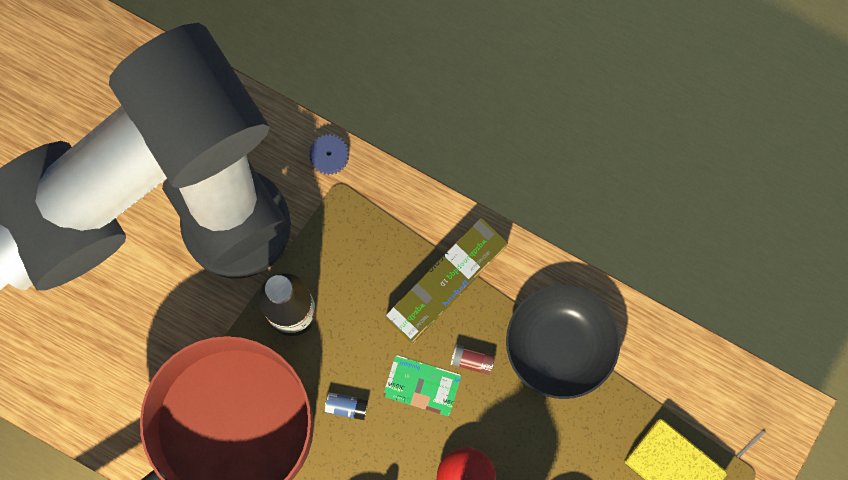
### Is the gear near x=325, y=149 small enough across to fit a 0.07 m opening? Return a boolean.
true

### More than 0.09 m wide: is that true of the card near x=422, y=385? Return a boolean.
false

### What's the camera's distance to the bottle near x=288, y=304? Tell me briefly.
1.95 m or so.

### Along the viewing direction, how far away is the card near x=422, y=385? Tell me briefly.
Estimated at 2.13 m.

